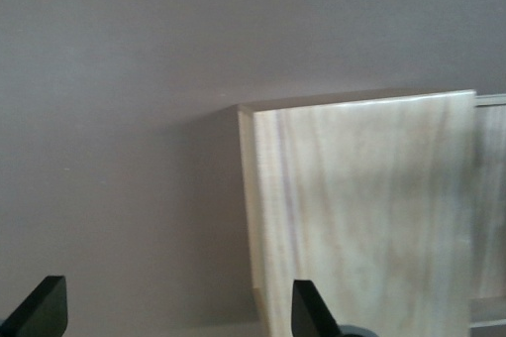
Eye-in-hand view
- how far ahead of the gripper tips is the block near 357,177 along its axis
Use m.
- 0.298 meters
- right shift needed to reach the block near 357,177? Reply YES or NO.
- YES
